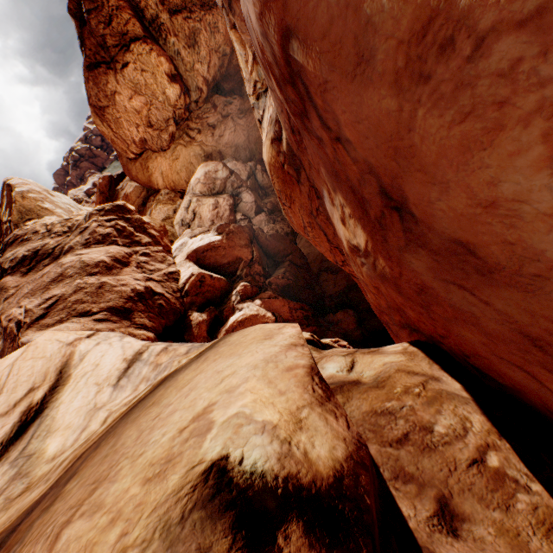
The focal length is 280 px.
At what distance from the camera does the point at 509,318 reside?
364cm

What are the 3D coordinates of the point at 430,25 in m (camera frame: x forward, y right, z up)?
(2.30, 1.28, 2.09)

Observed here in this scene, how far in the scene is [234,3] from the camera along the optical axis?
1030 centimetres

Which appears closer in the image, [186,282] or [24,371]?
[24,371]

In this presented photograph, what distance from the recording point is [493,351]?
434 cm

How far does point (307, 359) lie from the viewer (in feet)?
10.9

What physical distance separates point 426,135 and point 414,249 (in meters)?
2.25

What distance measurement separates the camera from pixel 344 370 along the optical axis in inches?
250

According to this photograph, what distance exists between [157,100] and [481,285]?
1441 inches

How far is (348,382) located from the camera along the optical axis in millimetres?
5773

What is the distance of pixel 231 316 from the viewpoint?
64.3ft

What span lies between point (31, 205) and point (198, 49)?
2532 centimetres

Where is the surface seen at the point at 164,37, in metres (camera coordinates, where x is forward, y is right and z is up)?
(27.09, -10.96, 23.41)

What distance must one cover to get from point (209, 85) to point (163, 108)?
19.9 ft

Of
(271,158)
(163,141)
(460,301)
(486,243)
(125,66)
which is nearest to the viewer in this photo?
(486,243)

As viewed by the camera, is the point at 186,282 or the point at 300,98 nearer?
the point at 300,98

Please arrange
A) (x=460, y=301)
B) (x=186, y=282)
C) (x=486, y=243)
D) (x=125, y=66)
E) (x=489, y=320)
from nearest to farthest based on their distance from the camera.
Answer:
(x=486, y=243) → (x=489, y=320) → (x=460, y=301) → (x=186, y=282) → (x=125, y=66)

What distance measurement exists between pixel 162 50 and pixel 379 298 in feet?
105

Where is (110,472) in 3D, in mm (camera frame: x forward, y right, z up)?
(2518, -1514, -1782)

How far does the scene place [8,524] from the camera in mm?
2943

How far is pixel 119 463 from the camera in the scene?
8.43 feet

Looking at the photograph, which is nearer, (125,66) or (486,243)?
(486,243)

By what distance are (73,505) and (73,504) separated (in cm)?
1
